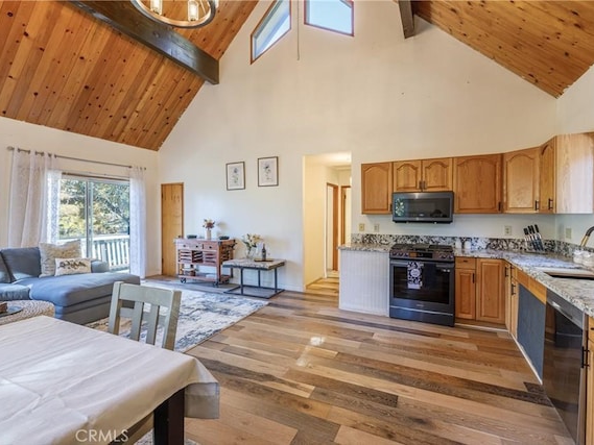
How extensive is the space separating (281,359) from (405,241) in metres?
2.56

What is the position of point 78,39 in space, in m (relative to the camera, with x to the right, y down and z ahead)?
(-3.00, -2.53, 4.07)

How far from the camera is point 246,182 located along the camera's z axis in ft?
18.4

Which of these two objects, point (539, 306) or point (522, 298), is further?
point (522, 298)

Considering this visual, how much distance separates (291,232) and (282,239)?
0.23m

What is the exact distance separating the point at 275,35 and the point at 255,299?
15.3 ft

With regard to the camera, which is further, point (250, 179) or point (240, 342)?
point (250, 179)

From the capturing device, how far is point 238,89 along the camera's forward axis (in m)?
5.63

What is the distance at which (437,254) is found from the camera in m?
3.54

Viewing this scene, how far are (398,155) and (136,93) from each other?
4607 millimetres

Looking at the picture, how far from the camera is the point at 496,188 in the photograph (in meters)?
3.69

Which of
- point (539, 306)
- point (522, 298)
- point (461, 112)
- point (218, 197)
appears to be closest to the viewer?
point (539, 306)

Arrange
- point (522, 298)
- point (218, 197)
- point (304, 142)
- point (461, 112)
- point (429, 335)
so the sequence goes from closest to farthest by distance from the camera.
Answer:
point (522, 298)
point (429, 335)
point (461, 112)
point (304, 142)
point (218, 197)

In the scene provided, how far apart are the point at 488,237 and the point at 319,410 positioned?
3250mm

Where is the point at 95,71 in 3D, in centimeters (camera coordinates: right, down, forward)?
(-309, -232, 453)

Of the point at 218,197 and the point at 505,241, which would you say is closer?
the point at 505,241

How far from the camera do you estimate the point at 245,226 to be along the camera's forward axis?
18.5 feet

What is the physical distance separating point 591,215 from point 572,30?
165 centimetres

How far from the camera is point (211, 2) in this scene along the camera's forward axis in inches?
86.2

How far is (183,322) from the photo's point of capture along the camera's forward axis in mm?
3693

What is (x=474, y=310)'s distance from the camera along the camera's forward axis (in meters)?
3.49

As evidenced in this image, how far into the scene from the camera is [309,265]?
5457 mm

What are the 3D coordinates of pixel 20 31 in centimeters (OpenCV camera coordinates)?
(-338, -234, 362)
